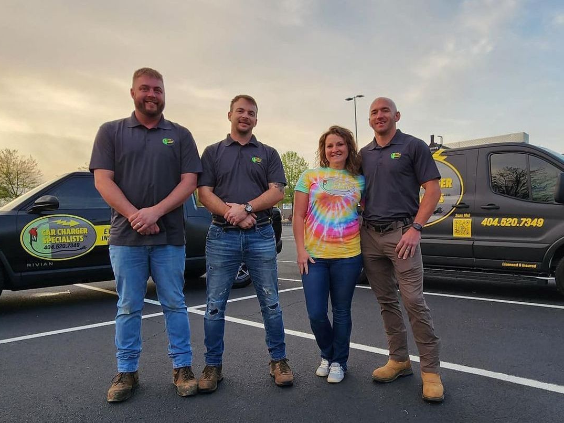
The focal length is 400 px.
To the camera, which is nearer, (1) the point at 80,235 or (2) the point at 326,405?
(2) the point at 326,405

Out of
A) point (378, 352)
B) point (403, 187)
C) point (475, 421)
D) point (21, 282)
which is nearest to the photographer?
point (475, 421)

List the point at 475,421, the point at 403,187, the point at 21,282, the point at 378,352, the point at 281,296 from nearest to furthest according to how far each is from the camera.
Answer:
the point at 475,421
the point at 403,187
the point at 378,352
the point at 21,282
the point at 281,296

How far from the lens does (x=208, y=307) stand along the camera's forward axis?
113 inches

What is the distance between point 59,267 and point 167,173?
9.71ft

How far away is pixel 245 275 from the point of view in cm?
637

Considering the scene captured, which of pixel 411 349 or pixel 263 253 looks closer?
pixel 263 253

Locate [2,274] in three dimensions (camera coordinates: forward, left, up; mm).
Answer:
(4553, 3247, -735)

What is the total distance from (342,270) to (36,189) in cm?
423

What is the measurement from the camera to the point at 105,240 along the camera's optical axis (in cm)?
509

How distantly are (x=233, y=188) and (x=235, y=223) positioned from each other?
28cm

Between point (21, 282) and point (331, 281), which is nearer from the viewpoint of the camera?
point (331, 281)

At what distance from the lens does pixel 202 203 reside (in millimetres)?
2903

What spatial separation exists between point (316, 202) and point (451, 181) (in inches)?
153

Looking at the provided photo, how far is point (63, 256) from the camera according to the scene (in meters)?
4.84

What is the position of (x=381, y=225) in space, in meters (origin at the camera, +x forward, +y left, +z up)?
(2.83, -0.70, -0.10)

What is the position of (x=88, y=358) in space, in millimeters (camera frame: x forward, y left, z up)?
(3310, 1625, -1231)

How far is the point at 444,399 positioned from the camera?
103 inches

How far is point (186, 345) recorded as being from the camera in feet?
9.21

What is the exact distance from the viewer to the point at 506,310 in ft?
16.0

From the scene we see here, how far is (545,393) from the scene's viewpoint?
2689mm

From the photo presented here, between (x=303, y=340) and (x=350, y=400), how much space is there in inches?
48.5

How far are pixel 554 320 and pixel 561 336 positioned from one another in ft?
2.00
